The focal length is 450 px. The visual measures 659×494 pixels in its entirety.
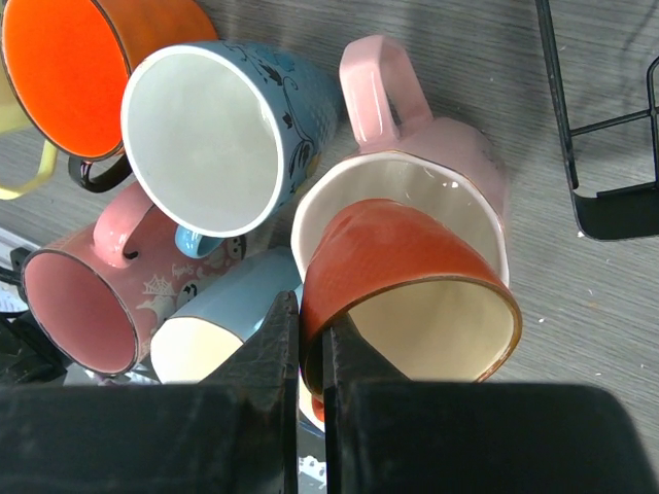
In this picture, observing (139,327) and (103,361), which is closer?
(139,327)

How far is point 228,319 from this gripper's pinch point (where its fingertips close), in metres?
0.09

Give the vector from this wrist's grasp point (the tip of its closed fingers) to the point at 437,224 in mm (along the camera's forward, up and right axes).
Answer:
(-13, 27, 38)

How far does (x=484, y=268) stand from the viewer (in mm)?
119

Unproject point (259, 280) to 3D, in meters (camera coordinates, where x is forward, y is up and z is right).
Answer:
(0.264, -0.020, -0.041)

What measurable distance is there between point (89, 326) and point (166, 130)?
14.6cm

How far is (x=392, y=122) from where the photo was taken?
158 mm

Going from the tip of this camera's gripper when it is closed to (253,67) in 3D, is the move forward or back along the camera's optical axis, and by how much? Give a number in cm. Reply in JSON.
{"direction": "forward", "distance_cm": 2.1}

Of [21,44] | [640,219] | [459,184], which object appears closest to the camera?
[459,184]

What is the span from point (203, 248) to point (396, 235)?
150 millimetres

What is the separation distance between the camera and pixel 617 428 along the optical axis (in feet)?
0.10

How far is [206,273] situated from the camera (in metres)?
0.29

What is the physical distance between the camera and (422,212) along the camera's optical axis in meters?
0.15

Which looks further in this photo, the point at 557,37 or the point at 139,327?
the point at 139,327

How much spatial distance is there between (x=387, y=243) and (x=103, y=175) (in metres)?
0.23

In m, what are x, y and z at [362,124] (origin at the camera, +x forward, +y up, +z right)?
(0.160, 0.044, 0.012)

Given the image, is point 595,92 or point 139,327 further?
point 139,327

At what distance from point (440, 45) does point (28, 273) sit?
10.32 inches

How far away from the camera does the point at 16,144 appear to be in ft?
1.26

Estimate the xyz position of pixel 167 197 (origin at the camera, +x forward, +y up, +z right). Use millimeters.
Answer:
(209, 24, -77)

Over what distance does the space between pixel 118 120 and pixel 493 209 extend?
8.07 inches

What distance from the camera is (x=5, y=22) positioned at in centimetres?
22.0

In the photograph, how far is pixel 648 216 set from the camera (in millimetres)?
174

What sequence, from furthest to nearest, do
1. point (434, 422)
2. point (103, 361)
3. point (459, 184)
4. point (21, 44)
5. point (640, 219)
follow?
point (103, 361) > point (21, 44) > point (640, 219) > point (459, 184) > point (434, 422)

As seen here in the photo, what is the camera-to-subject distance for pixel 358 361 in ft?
0.29

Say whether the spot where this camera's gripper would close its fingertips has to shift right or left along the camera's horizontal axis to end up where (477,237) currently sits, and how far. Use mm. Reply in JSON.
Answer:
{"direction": "right", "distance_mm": 55}

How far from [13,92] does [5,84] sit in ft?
0.05
